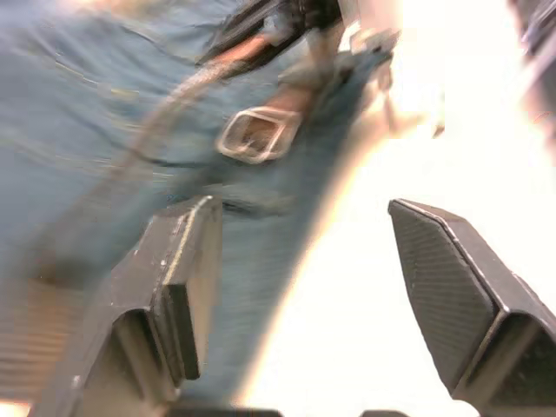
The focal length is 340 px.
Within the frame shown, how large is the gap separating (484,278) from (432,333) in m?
0.023

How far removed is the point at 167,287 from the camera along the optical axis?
0.201ft

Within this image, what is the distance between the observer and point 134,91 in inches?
12.38

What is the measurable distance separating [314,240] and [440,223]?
151 millimetres

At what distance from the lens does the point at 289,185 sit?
25.1 centimetres

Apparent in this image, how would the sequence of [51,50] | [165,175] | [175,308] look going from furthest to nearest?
[51,50] → [165,175] → [175,308]

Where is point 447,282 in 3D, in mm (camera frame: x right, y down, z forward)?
(37, 16, 72)

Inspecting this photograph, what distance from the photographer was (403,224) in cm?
9.6

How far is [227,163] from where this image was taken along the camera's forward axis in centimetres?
25.9

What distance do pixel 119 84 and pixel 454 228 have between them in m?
0.333

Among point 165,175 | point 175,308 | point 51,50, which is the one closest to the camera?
point 175,308

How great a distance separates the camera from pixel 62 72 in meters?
0.337

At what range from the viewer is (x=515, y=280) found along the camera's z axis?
0.064 meters

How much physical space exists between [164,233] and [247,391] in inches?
5.39

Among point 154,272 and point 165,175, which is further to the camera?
point 165,175

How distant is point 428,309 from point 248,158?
19.8 centimetres

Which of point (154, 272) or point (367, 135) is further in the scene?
point (367, 135)

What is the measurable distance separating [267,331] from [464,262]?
0.483 feet

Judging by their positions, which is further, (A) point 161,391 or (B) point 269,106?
(B) point 269,106

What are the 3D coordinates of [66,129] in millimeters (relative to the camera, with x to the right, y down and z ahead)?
(-177, -65, 288)

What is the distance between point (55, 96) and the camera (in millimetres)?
312

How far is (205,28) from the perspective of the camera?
0.408 metres

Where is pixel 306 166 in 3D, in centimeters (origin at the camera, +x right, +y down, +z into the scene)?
(2.3, -3.1, 26.4)
